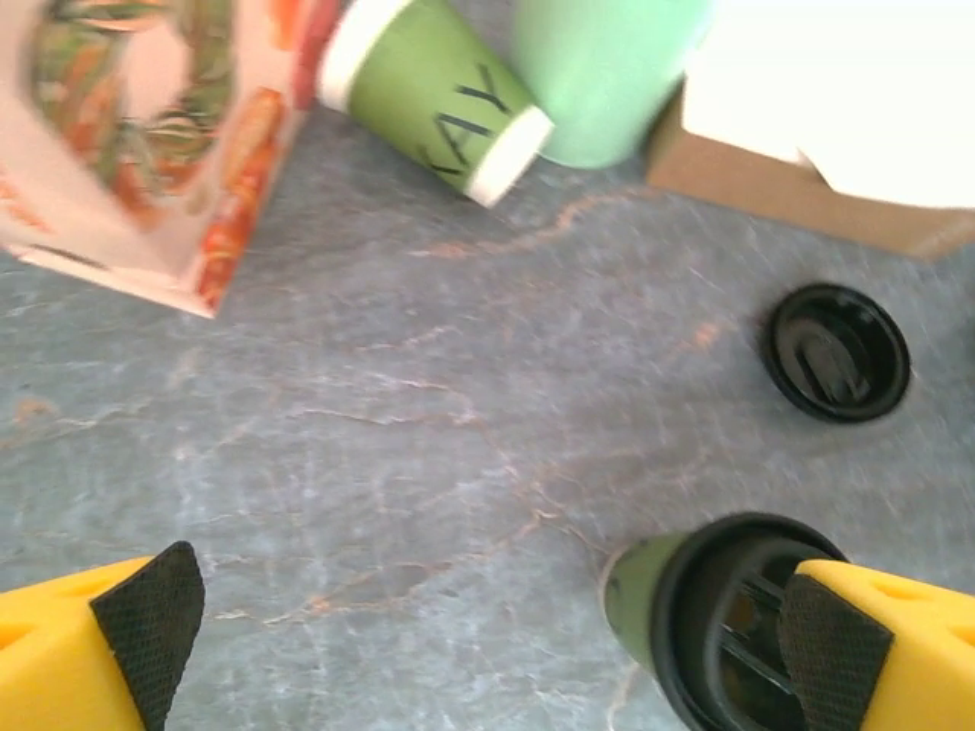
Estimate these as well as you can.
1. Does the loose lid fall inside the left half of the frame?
no
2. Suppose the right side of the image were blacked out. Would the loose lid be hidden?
yes
